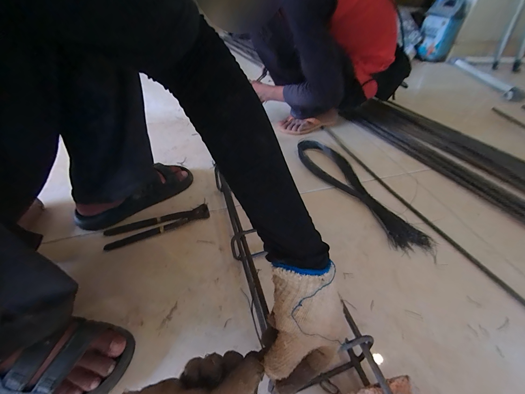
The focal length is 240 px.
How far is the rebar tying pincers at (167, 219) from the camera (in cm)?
53.9
